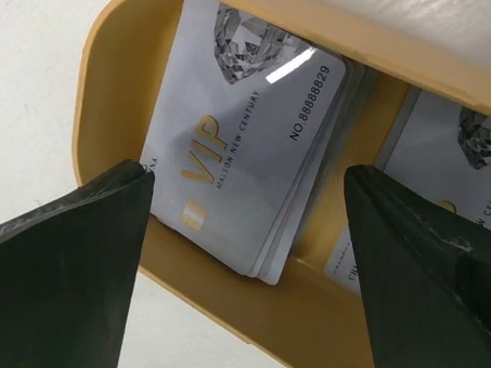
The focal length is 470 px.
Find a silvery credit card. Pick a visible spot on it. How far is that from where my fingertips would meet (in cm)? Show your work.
Where the fingertips would meet: at (246, 175), depth ~ 14.9 cm
Silvery credit card: at (249, 81), depth ~ 14.7 cm
Forward = object depth - fingertip depth = 14.7 - 14.9 = -0.2 cm
Right of the fingertips ~ 0.1 cm
Down from the fingertips ~ -3.0 cm
Straight-line distance = sqrt(forward**2 + right**2 + down**2) = sqrt((-0.2)**2 + 0.1**2 + (-3.0)**2) = 3.0 cm
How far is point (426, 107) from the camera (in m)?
0.139
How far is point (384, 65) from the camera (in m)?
0.105
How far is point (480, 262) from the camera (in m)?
0.070
